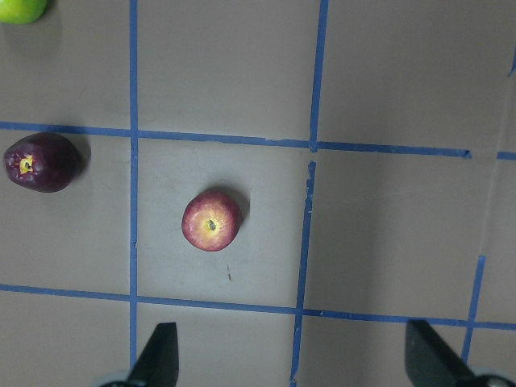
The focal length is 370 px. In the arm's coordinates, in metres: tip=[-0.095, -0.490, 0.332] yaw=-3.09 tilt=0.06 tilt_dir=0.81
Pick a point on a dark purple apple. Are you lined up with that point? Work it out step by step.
Dark purple apple: at (42, 161)
Going straight down, the gripper lands at: (282, 197)
Error right in the image ≈ -0.287 m
Error up in the image ≈ 0.057 m
Image right, in the arm's axes = (cos(yaw), sin(yaw)) = (cos(-3.09), sin(-3.09)) = (-0.999, -0.052)
Image up, in the arm's axes = (-sin(yaw), cos(yaw)) = (0.052, -0.999)
Move = error right × image right + error up × image up = -0.287 × (-0.999, -0.052) + 0.057 × (0.052, -0.999) = (0.290, -0.042) m
Goal = tip + move = (-0.095, -0.490) + (0.290, -0.042) = (0.195, -0.532) m
Length of the move = √(0.290² + (-0.042)²) = 0.293 m
Lined up (within 0.02 m)? 0.293 ≥ 0.02, so no
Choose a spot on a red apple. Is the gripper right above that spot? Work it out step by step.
Red apple: at (212, 217)
Going straight down, the gripper lands at: (282, 197)
Error right in the image ≈ -0.086 m
Error up in the image ≈ -0.015 m
Image right, in the arm's axes = (cos(yaw), sin(yaw)) = (cos(-3.09), sin(-3.09)) = (-0.999, -0.052)
Image up, in the arm's axes = (-sin(yaw), cos(yaw)) = (0.052, -0.999)
Move = error right × image right + error up × image up = -0.086 × (-0.999, -0.052) + (-0.015) × (0.052, -0.999) = (0.085, 0.019) m
Goal = tip + move = (-0.095, -0.490) + (0.085, 0.019) = (-0.010, -0.471) m
Length of the move = √(0.085² + 0.019²) = 0.087 m
Lined up (within 0.02 m)? 0.087 ≥ 0.02, so no
